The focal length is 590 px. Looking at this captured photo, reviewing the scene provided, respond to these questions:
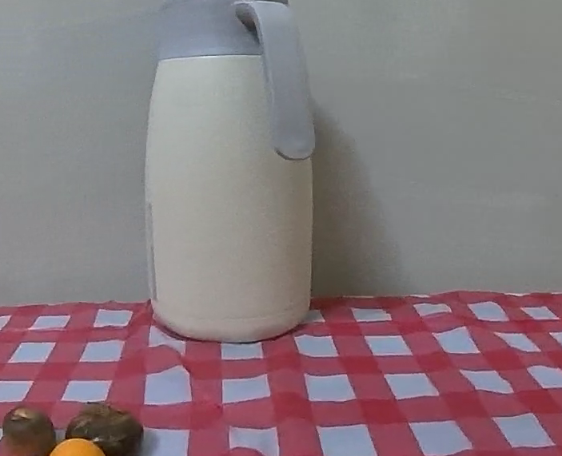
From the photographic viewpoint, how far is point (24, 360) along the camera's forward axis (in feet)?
1.311

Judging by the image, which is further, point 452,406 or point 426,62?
point 426,62

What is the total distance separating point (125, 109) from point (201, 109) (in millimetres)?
157

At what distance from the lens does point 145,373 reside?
37.8 centimetres

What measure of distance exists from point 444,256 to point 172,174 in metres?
0.297

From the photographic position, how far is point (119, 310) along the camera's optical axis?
1.614ft

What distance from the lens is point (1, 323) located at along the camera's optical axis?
18.27 inches

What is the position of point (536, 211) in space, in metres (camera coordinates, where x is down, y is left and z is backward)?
(-0.026, -0.264, -0.581)

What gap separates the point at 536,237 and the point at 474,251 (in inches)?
2.92

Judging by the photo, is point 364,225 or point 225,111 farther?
point 364,225

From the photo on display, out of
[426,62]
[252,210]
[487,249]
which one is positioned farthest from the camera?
[487,249]

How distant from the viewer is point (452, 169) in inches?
22.27

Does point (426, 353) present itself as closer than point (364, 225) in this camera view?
Yes

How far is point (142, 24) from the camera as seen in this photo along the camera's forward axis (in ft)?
1.683

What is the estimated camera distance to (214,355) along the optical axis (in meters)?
0.412

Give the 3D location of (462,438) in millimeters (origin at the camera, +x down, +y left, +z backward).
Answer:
(116, -105, -313)

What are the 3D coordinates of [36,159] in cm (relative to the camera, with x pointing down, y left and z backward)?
(-7.2, 22.7, -52.9)

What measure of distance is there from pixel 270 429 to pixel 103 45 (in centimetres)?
37.6

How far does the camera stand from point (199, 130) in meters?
0.403

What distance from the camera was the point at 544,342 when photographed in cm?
44.8

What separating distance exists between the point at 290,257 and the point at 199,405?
14.0 centimetres

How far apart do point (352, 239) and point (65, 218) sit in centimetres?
27.4

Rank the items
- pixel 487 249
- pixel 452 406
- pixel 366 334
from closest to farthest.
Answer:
pixel 452 406 → pixel 366 334 → pixel 487 249
